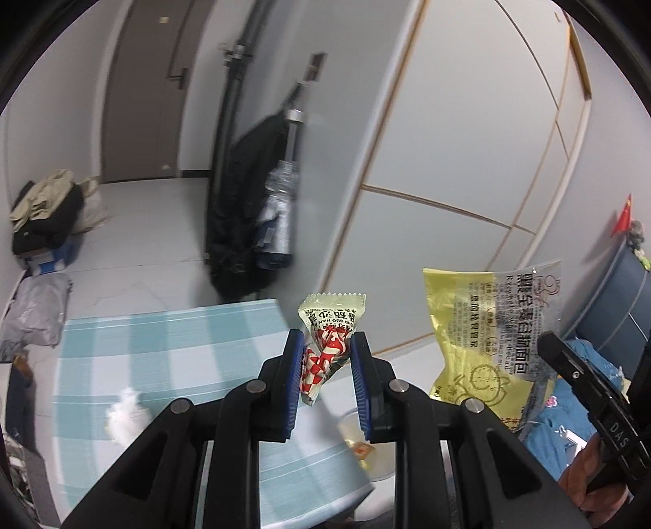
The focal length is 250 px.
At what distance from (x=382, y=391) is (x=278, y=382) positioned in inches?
1.32

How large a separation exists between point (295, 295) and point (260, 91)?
2.571 feet

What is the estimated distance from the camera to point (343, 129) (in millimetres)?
340

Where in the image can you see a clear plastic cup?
(374, 451)

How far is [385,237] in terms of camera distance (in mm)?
453

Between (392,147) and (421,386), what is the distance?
34.95 inches

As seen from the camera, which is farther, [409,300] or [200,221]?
[200,221]

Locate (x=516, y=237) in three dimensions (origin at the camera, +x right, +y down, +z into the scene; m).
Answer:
(0.862, -0.179, 0.876)

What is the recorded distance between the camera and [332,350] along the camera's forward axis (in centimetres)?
11.0

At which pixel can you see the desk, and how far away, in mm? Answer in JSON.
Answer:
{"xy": [162, 366], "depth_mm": 294}

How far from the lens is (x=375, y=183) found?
0.362m

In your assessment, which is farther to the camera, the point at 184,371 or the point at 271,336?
the point at 271,336

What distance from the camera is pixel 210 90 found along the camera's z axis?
60.48 inches

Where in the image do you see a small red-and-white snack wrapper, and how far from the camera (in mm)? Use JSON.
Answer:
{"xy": [325, 349], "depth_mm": 110}

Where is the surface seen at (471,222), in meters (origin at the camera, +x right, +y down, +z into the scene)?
(0.387, -0.145, 0.571)

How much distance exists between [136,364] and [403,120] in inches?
20.97

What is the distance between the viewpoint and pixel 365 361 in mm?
86

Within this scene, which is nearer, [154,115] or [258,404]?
[258,404]

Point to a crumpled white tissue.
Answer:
[124, 411]

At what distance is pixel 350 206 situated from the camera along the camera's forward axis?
0.372 m

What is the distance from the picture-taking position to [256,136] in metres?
0.432
